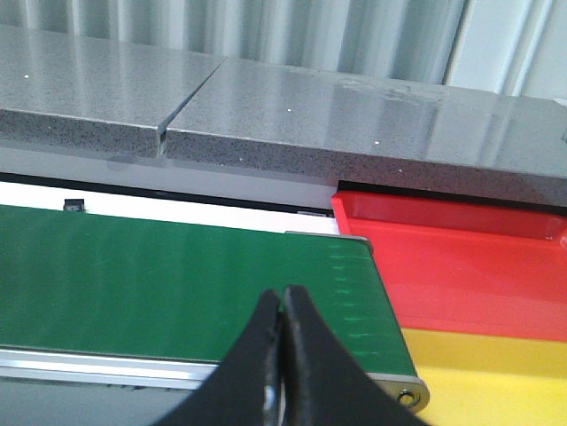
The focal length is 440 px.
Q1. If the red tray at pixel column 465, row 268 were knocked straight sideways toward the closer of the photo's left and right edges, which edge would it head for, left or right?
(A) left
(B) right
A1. (B) right

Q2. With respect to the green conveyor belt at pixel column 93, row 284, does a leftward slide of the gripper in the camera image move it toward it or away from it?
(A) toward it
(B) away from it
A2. (A) toward it

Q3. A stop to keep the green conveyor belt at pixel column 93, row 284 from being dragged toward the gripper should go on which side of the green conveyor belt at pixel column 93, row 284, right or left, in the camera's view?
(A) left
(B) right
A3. (B) right

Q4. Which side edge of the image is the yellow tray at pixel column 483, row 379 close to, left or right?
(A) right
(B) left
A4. (A) right

